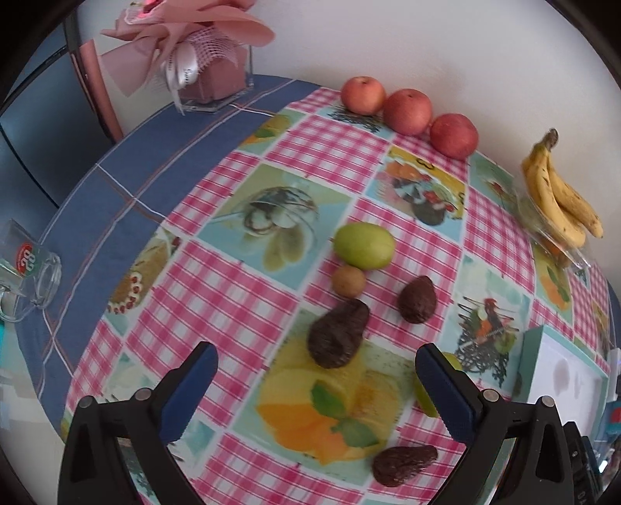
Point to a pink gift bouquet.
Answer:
[194, 58]

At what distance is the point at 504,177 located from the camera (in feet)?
0.971

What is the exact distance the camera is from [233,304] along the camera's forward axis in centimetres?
19.0

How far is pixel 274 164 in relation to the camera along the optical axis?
10.01 inches

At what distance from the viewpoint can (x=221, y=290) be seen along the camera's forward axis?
194 mm

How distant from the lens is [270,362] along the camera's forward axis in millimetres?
173

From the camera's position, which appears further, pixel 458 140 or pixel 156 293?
pixel 458 140

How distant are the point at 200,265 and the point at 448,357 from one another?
0.728ft

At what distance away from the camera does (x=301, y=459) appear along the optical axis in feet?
0.468

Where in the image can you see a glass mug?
[31, 272]

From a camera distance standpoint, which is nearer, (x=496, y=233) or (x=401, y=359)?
(x=401, y=359)

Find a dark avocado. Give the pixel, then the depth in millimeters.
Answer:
(337,334), 153 millimeters

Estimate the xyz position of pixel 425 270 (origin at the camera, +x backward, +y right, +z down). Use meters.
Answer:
(-0.211, 0.107, -0.003)

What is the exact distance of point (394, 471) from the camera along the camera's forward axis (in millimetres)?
119

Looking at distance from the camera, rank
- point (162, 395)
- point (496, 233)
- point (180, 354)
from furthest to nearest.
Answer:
point (496, 233) → point (180, 354) → point (162, 395)

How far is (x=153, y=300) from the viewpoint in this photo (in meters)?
0.185

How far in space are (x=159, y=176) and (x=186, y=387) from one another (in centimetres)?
29.1

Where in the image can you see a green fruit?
[425,392]

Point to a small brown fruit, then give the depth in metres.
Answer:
(348, 281), 0.182 metres

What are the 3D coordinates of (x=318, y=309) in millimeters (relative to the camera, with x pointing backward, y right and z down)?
(-192, 3, 29)

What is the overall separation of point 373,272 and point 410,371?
0.304 feet

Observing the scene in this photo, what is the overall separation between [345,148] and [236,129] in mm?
163
